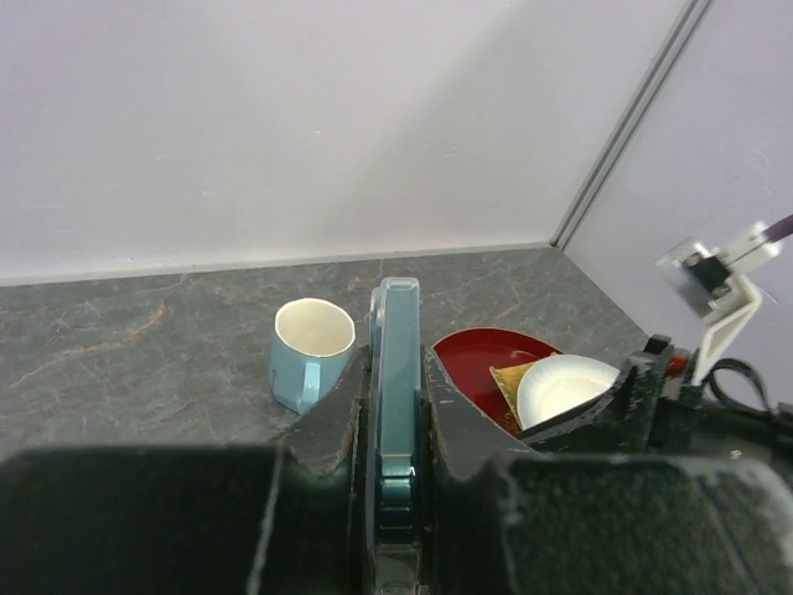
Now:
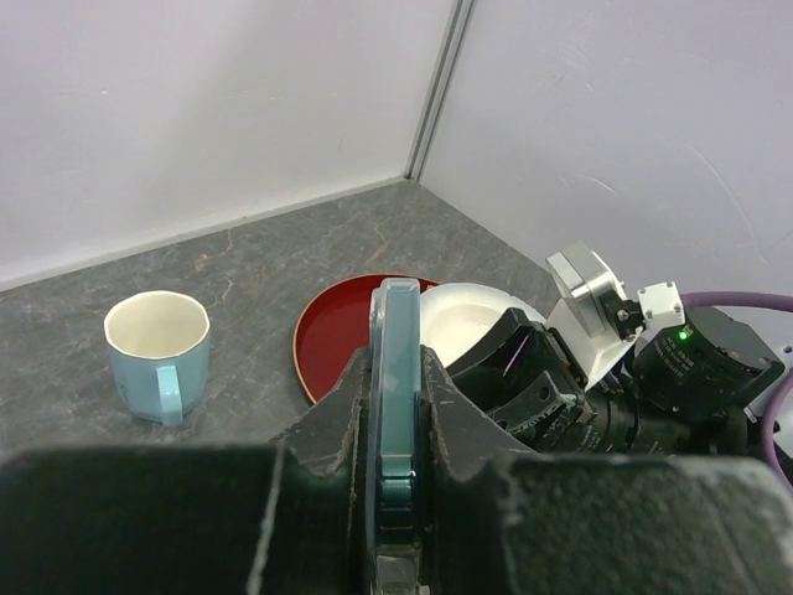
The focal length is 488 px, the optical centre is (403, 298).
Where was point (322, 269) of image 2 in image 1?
[456, 313]
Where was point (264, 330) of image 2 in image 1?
hidden
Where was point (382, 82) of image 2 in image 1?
[549, 154]
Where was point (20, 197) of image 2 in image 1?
[235, 202]
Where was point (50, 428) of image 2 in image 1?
[212, 389]
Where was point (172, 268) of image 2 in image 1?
[329, 283]
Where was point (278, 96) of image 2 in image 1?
[452, 153]
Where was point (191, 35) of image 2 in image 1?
[395, 95]
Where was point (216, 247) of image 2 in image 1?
[368, 273]
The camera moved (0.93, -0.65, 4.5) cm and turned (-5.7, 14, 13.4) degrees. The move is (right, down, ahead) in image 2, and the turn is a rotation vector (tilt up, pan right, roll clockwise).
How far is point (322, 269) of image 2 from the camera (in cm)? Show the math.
In image 1: (456, 313)
Lens distortion: small
Corrected for the turn = (456, 313) rotated by (5.7, -14, -13.4) degrees = (333, 266)
Parallax in x = 333 − 322 = 11 px
Pixels from centre = 333 − 403 = -70 px
Depth = (focal length × move right − pixels from centre × move ahead) / parallax = (488 × 0.93 − (-70) × 4.5) / 11 = (453.84 − (-315)) / 11 = 768.84 / 11 = 69.9 cm
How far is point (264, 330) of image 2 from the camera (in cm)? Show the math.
In image 1: hidden, so can't triangulate
Depth ≈ 59.2 cm
